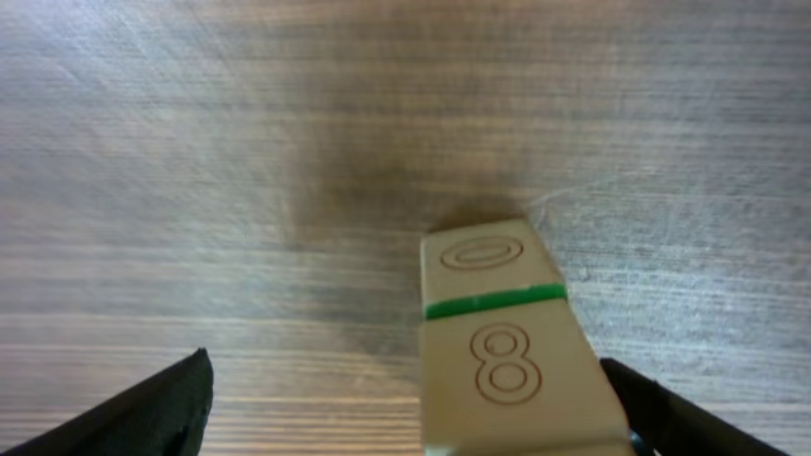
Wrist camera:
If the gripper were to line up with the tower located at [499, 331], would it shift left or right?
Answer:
Right, as far as I can tell.
